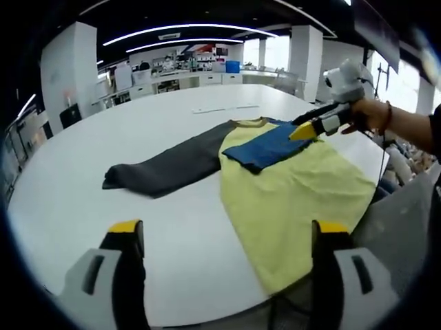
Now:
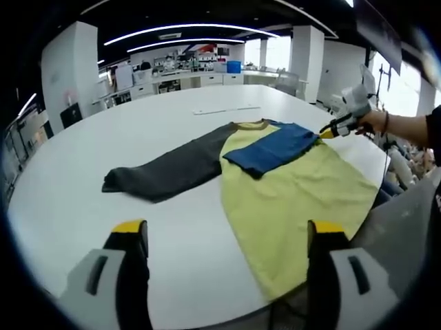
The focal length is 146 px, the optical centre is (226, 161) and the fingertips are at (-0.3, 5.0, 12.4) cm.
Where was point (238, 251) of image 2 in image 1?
[237, 245]
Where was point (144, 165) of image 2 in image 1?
[144, 162]
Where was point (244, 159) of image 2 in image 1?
[243, 155]
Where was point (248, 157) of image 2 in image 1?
[247, 153]
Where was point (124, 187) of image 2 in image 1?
[124, 183]
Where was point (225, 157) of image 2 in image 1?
[224, 153]
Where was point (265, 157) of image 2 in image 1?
[264, 153]
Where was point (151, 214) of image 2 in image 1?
[150, 210]
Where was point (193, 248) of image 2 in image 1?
[192, 243]
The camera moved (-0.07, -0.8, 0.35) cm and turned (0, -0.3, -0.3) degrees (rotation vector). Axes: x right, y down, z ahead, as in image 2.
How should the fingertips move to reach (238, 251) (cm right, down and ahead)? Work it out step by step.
Match in image 1: (237, 245)
Lens distortion: too large to triangulate
Depth by eye ≈ 16.4 cm
Right of the camera ≈ 1.5 cm
Down from the camera ≈ 11.7 cm
From the fingertips = (right, down, depth) - fingertips = (1.5, 11.7, 16.4) - (-0.3, 5.0, 12.4) = (1.8, 6.7, 4.0) cm
Between the fingers? no
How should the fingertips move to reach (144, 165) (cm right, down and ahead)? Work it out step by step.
Match in image 1: (144, 162)
Lens distortion: too large to triangulate
Depth by eye ≈ 29.1 cm
Right of the camera ≈ -18.5 cm
Down from the camera ≈ 0.8 cm
From the fingertips = (right, down, depth) - fingertips = (-18.5, 0.8, 29.1) - (-0.3, 5.0, 12.4) = (-18.2, -4.2, 16.7) cm
Between the fingers? no
